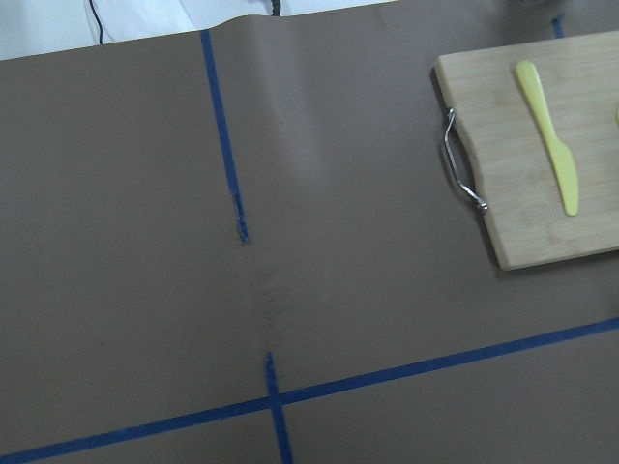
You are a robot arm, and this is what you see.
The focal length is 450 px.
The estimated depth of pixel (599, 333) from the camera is 423 mm.
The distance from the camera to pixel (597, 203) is 444 mm.
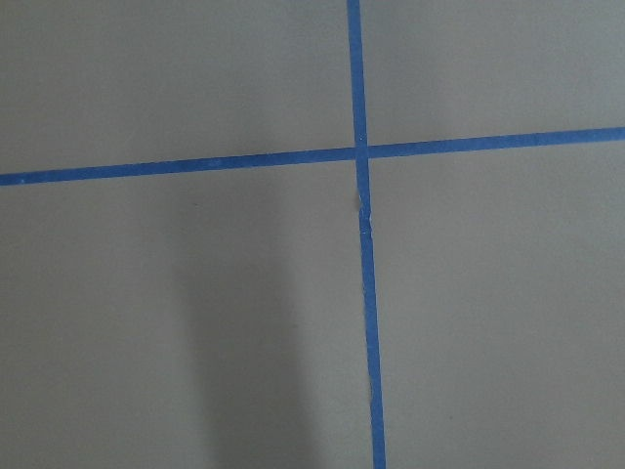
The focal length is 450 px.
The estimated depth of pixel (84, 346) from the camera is 385 mm.
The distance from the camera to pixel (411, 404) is 370 mm.
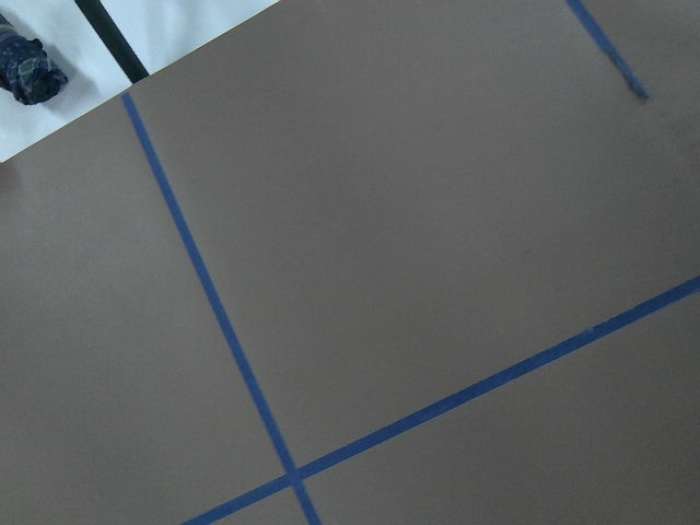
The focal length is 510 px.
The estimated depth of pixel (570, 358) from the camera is 397 mm.
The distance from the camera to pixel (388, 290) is 428 mm.
